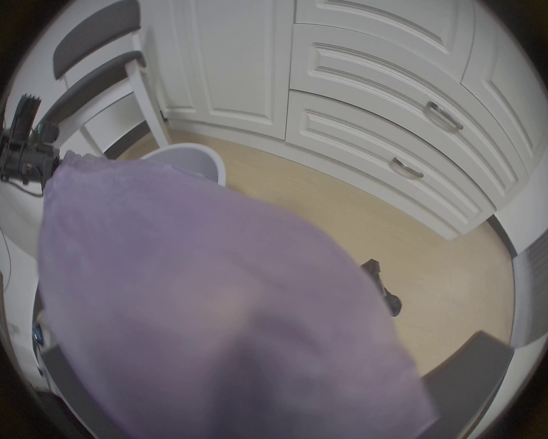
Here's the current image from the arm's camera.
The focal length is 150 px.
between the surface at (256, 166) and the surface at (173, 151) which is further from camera the surface at (256, 166)
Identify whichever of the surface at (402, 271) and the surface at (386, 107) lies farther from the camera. the surface at (402, 271)
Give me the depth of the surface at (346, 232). 40.5 cm
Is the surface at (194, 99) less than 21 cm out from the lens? no
